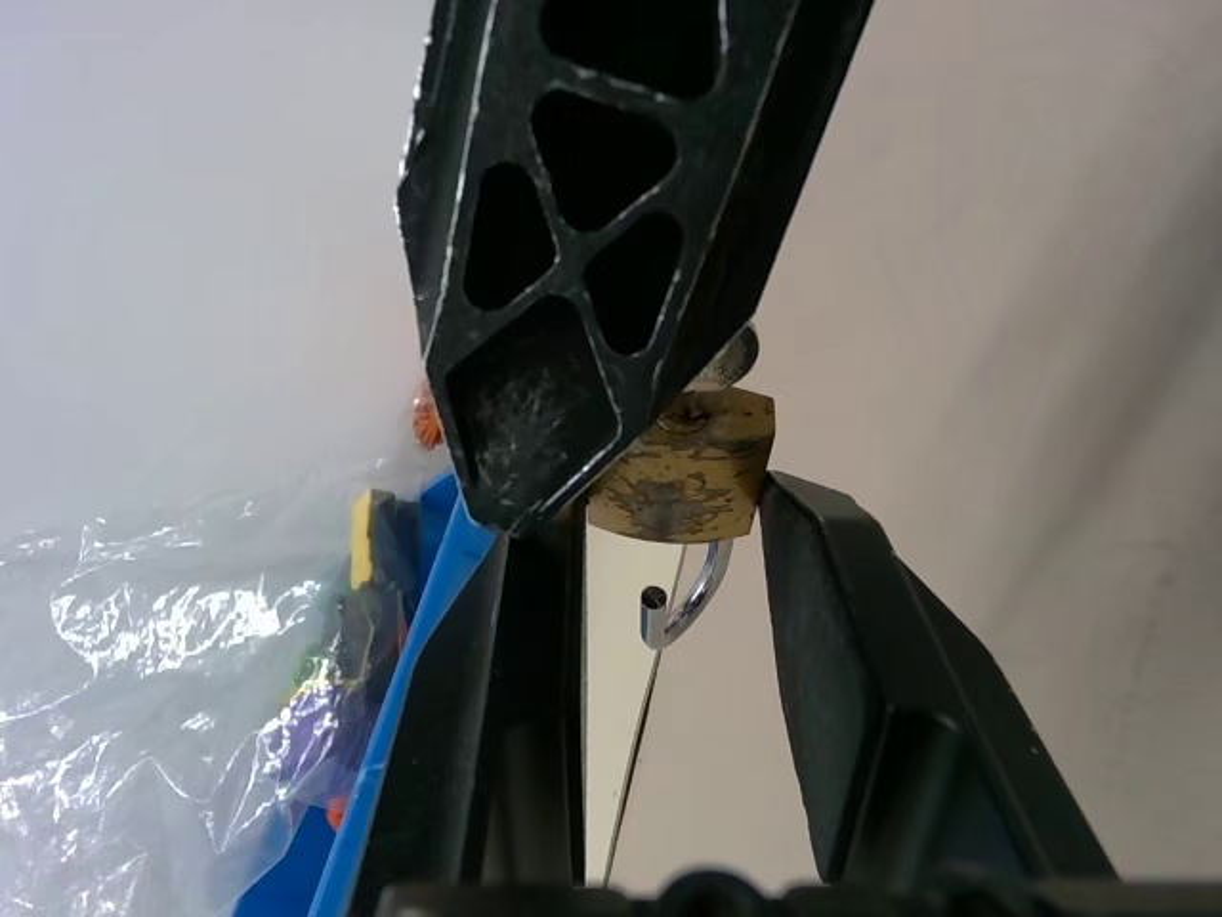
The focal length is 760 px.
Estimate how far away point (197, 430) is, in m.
0.584
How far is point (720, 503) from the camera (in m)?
0.096
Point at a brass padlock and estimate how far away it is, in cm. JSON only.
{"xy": [684, 486], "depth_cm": 9.4}
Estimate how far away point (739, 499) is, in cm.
9.7
